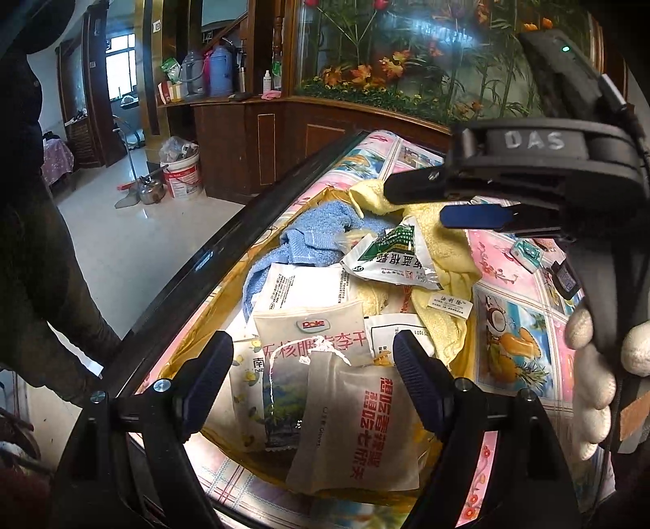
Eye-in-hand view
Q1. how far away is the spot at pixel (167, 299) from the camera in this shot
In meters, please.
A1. 0.216 m.

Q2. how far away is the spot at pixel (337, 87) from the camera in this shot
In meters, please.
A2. 1.119 m.

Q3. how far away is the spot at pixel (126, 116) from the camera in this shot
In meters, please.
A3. 2.440 m.

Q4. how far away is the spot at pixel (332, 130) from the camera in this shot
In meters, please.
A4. 1.262 m.

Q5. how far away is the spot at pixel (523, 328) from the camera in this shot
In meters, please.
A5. 0.216 m.

